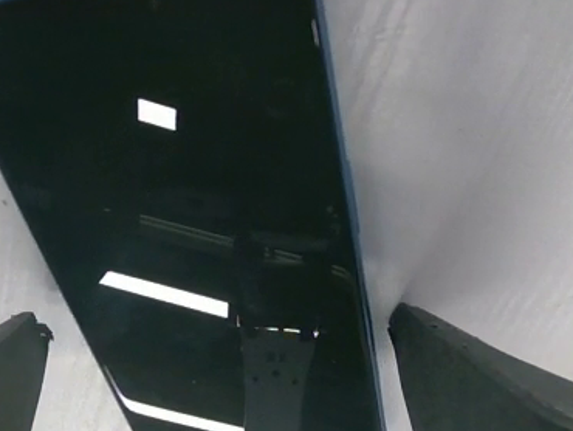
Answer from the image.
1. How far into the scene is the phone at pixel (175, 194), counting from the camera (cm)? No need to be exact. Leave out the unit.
13
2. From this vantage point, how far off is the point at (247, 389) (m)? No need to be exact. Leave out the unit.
0.16
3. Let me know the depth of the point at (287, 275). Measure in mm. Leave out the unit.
140
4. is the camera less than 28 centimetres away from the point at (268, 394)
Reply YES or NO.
YES
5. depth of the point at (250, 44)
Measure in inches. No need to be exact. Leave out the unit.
4
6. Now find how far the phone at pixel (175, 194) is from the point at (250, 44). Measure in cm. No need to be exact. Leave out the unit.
4
